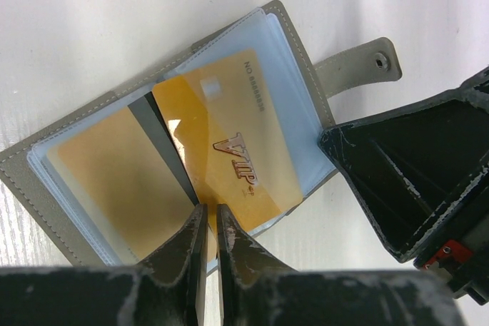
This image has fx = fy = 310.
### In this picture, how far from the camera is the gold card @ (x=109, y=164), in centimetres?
about 13.5 cm

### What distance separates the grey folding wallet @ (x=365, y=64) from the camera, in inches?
about 6.0 in

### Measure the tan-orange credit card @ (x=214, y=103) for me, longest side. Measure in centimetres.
about 8.4 cm

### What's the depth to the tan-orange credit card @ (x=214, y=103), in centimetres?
about 14.7 cm

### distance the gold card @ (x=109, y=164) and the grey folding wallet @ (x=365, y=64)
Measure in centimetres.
about 13.2 cm

